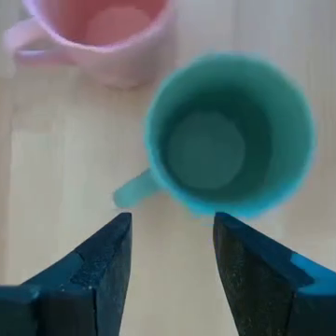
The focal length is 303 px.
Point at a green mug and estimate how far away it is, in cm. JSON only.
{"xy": [230, 135], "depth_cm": 24.7}
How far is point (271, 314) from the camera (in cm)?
6.7
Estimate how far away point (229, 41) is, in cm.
25.3
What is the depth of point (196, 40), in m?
0.255
